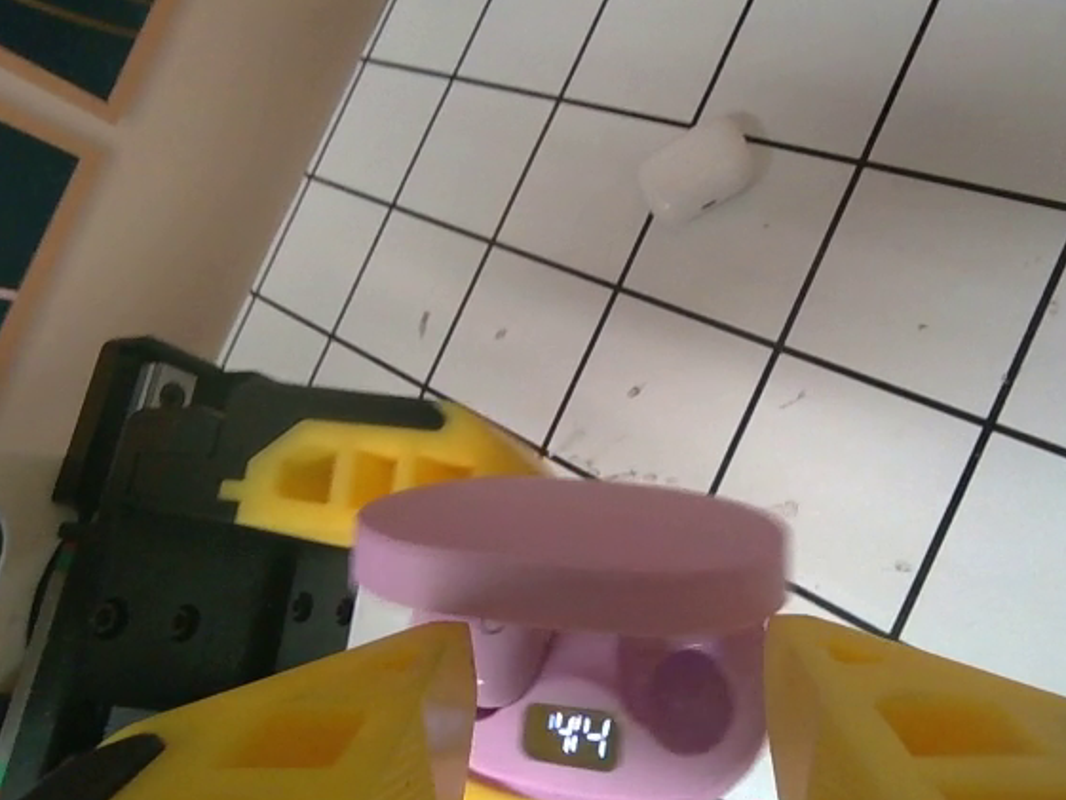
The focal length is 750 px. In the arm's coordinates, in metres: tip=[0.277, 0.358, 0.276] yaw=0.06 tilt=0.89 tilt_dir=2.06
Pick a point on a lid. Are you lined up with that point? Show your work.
Lid: at (565, 553)
Going straight down, the gripper lands at: (652, 654)
Gap right in the image: about 0.001 m
Gap up in the image: about 0.011 m
Image right, in the arm's axes = (cos(yaw), sin(yaw)) = (cos(0.06), sin(0.06)) = (0.998, 0.060)
Image up, in the arm's axes = (-sin(yaw), cos(yaw)) = (-0.060, 0.998)
Move = gap right * image right + gap up * image up = 0.001 * (0.998, 0.060) + 0.011 * (-0.060, 0.998) = (0.000, 0.011) m
Goal = tip + move = (0.277, 0.358) + (0.000, 0.011) = (0.277, 0.369) m
Distance to move = sqrt(0.000^2 + 0.011^2) = 0.011 m
Lined up (within 0.02 m)? 0.011 < 0.02, so yes
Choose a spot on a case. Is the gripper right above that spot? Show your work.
Case: at (622, 734)
Going straight down, the gripper lands at: (652, 654)
Gap right in the image: about -0.005 m
Gap up in the image: about -0.011 m
Image right, in the arm's axes = (cos(yaw), sin(yaw)) = (cos(0.06), sin(0.06)) = (0.998, 0.060)
Image up, in the arm's axes = (-sin(yaw), cos(yaw)) = (-0.060, 0.998)
Move = gap right * image right + gap up * image up = -0.005 * (0.998, 0.060) + (-0.011) * (-0.060, 0.998) = (-0.004, -0.011) m
Goal = tip + move = (0.277, 0.358) + (-0.004, -0.011) = (0.273, 0.347) m
Distance to move = sqrt((-0.004)^2 + (-0.011)^2) = 0.012 m
Lined up (within 0.02 m)? 0.012 < 0.02, so yes
